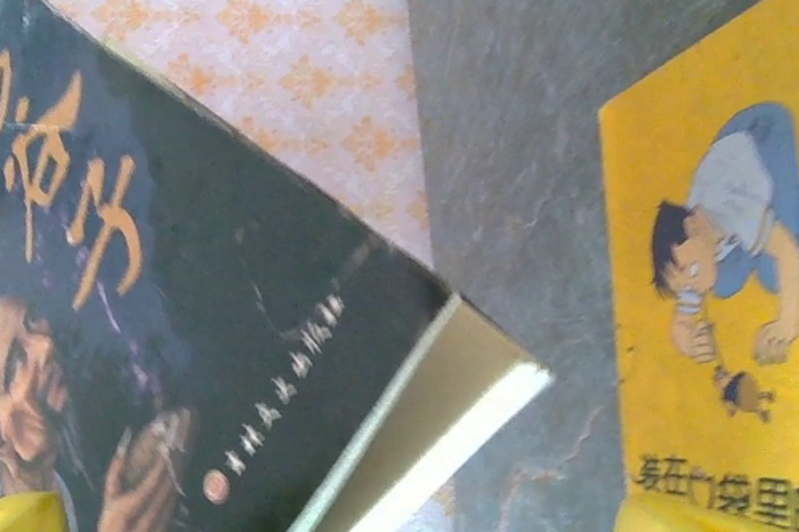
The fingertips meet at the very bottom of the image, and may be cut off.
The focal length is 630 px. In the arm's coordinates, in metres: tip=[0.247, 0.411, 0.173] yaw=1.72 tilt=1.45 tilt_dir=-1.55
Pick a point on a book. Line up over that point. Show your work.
Book: pixel (130, 318)
Going straight down, the gripper lands at: (343, 525)
Offset right in the image ≈ -0.047 m
Offset up in the image ≈ 0.016 m
Image right, in the arm's axes = (cos(yaw), sin(yaw)) = (cos(1.72), sin(1.72)) = (-0.149, 0.989)
Image up, in the arm's axes = (-sin(yaw), cos(yaw)) = (-0.989, -0.149)
Move = offset right · image right + offset up · image up = -0.047 · (-0.149, 0.989) + 0.016 · (-0.989, -0.149) = (-0.009, -0.049) m
Target = tip + move = (0.247, 0.411) + (-0.009, -0.049) = (0.238, 0.362) m
Distance to move = √((-0.009)² + (-0.049)²) = 0.050 m
Already lined up (within 0.02 m)? 0.050 ≥ 0.02, so no
